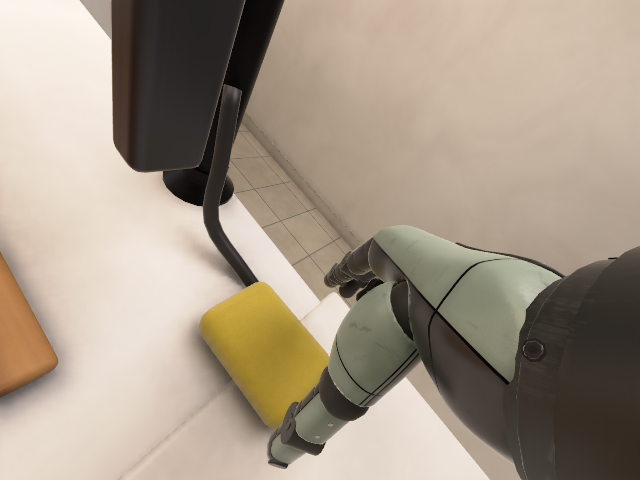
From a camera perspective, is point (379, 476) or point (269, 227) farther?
point (269, 227)

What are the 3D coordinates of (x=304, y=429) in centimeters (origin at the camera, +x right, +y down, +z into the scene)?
(-0.7, 8.0, 10.5)

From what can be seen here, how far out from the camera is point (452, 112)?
1286 mm

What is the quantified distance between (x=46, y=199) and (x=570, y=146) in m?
1.630

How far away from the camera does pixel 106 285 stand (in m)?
0.219

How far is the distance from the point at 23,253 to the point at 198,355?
0.533 feet

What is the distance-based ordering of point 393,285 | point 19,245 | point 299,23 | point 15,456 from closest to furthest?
point 393,285, point 15,456, point 19,245, point 299,23

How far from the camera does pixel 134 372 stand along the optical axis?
19.5 centimetres

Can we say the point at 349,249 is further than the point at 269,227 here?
Yes

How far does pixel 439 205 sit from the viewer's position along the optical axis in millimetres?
1462

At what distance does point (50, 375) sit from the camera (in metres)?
0.172

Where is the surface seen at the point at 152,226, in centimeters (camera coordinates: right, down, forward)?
(-18.3, -1.5, 27.3)

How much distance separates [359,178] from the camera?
5.583 feet

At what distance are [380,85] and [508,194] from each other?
0.915 m

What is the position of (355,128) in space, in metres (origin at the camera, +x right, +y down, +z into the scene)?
(0.229, -0.719, 1.609)

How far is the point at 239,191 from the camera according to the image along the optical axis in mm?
1639

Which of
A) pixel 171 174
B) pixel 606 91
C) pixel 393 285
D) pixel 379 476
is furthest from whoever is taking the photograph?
pixel 606 91

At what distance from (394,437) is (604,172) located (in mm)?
1448

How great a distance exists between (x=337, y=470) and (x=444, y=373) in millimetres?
237

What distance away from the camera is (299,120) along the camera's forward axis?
1.834 metres

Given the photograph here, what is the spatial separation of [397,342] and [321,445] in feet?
0.229

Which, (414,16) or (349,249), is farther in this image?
(349,249)

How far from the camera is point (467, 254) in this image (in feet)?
0.246
